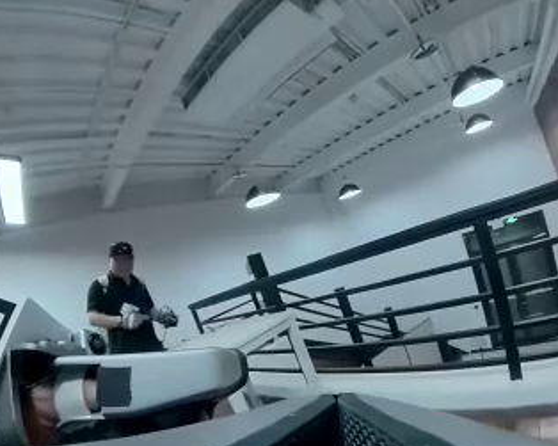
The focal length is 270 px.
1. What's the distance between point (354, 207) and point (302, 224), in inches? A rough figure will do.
56 in
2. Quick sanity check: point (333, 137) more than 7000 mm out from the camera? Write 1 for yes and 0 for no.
0
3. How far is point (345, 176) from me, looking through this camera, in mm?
6348 mm
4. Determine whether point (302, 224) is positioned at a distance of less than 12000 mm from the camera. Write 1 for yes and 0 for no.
1
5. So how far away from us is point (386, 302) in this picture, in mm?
5277 mm
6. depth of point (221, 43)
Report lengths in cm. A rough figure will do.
206 cm
